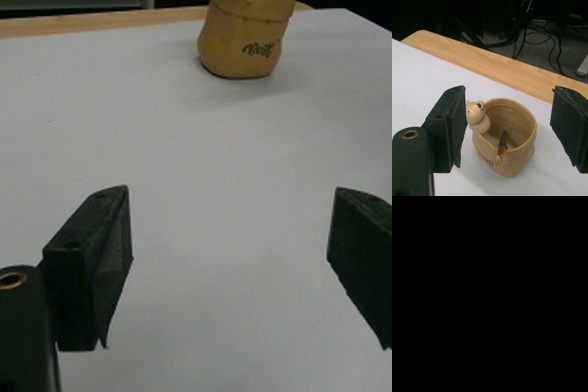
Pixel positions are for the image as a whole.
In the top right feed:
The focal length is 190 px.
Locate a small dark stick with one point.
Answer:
(502,144)

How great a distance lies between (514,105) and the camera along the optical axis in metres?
0.245

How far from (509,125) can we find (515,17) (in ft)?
5.199

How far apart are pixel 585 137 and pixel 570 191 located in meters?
0.201

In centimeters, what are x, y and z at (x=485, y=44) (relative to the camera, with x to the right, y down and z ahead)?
(-3.9, -45.0, 161.5)

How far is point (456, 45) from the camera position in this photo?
1.696 feet

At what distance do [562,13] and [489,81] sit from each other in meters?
1.484

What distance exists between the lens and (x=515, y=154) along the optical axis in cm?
20.5

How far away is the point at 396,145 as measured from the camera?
0.214ft

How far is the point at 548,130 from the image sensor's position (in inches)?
11.70

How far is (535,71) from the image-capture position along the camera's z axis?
0.420 metres

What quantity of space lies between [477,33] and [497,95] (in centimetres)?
132.4

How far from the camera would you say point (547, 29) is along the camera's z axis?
1767 millimetres

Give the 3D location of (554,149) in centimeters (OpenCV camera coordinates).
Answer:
(9.4, 7.5, 27.5)

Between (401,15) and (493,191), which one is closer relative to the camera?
(493,191)

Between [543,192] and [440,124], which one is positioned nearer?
[440,124]

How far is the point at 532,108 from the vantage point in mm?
329

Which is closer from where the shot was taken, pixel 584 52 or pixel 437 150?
pixel 437 150
